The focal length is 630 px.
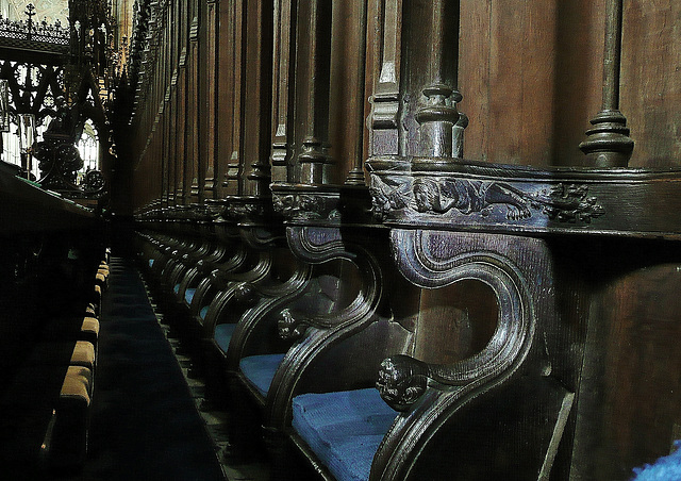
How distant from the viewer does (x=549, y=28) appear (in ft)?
3.85

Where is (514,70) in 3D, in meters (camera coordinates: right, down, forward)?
(0.34, -0.34, 1.24)

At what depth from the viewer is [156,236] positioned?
7.45m

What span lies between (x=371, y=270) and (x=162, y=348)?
2417 millimetres

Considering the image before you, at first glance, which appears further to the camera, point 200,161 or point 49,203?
point 200,161

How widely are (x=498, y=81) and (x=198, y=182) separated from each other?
10.7 feet

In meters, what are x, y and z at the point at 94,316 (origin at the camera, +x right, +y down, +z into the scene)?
(-1.31, 0.40, 3.33)

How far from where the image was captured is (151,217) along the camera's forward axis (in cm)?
774

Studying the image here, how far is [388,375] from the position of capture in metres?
0.97

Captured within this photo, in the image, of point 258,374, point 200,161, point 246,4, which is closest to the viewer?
point 258,374

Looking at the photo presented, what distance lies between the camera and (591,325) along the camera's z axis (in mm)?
1047

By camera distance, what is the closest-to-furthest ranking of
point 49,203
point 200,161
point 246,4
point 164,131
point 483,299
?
1. point 49,203
2. point 483,299
3. point 246,4
4. point 200,161
5. point 164,131

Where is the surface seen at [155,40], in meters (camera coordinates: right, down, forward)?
(-2.67, -2.89, 9.05)

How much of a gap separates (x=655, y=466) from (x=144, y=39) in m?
11.5

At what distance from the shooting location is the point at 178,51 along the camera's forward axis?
6.22m

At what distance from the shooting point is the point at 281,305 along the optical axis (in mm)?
2217

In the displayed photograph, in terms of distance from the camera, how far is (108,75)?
1269 cm

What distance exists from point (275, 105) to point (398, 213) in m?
1.63

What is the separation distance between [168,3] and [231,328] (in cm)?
576

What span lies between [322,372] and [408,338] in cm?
26

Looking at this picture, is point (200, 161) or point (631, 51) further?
point (200, 161)

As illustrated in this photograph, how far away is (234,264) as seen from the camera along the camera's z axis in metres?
3.08

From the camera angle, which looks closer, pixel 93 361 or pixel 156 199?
pixel 93 361
